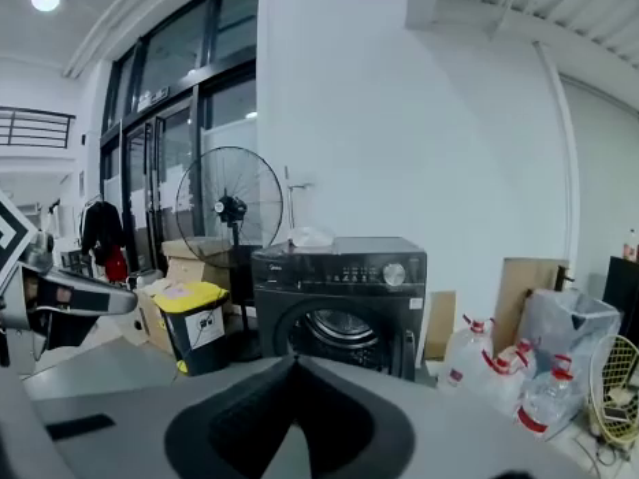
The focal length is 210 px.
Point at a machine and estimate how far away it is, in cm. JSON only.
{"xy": [341, 296], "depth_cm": 65.1}
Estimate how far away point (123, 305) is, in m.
0.17
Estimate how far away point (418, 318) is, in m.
0.59
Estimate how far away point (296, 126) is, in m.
1.35
